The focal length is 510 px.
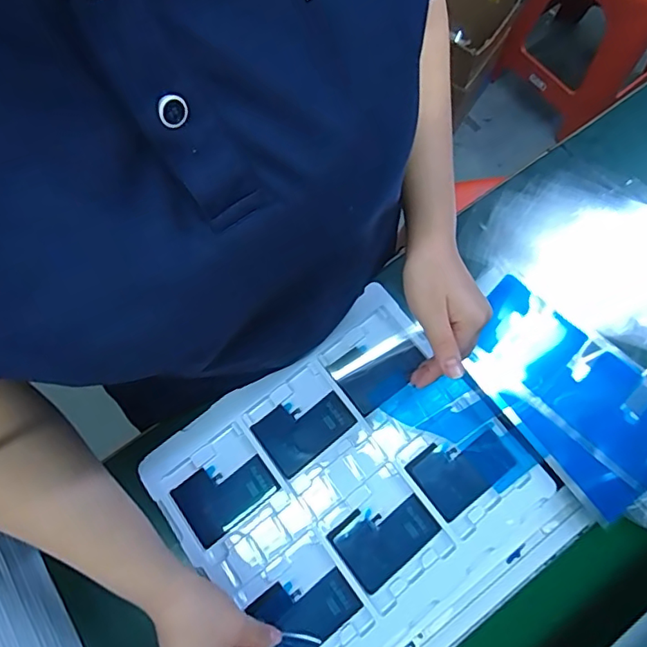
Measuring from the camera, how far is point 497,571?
50.9cm

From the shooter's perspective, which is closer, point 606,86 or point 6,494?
point 6,494

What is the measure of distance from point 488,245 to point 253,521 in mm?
395

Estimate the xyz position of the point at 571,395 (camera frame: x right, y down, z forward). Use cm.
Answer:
(25.0, 7.2, 51.2)

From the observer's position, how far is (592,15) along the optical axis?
1407 mm

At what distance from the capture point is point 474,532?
1.647 feet

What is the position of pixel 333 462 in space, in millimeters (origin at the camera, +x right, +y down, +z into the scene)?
(11, 140, 533)

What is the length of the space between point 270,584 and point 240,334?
0.313 metres

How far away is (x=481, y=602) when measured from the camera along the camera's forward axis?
507 millimetres

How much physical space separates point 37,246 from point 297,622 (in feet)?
1.424

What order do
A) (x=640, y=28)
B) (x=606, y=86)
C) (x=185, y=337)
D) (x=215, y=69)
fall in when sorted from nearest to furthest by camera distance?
(x=215, y=69)
(x=185, y=337)
(x=640, y=28)
(x=606, y=86)

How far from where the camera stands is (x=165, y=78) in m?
0.177

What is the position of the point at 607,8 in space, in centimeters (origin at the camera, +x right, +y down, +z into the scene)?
(62.1, -68.7, 104.4)

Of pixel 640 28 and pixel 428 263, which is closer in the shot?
pixel 428 263

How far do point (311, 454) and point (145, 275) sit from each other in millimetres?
354

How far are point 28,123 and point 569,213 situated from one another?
0.584 metres

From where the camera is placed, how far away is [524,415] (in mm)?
506

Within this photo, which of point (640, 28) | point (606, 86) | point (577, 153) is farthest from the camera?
point (606, 86)

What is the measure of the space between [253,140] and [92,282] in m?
0.090

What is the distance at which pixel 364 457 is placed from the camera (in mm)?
533

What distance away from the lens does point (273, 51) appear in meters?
0.189

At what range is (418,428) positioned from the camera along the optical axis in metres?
0.531

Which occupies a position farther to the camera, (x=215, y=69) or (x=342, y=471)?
(x=342, y=471)
